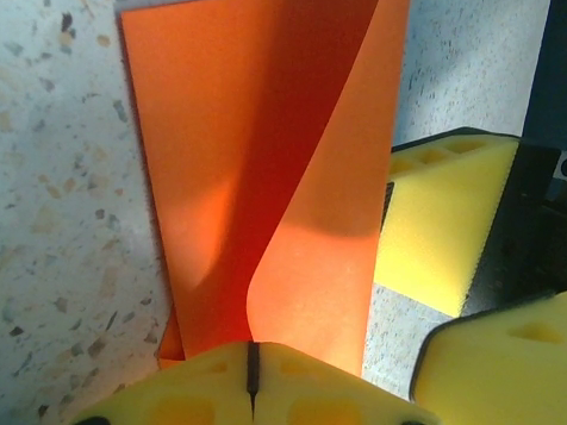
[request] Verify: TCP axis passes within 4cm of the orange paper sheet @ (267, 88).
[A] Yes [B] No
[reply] [B] No
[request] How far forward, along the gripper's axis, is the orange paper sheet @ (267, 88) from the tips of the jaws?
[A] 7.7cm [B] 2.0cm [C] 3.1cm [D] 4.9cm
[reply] [B] 2.0cm
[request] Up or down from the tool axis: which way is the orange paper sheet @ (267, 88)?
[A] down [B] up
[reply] [B] up
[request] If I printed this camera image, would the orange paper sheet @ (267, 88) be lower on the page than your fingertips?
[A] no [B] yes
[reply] [A] no
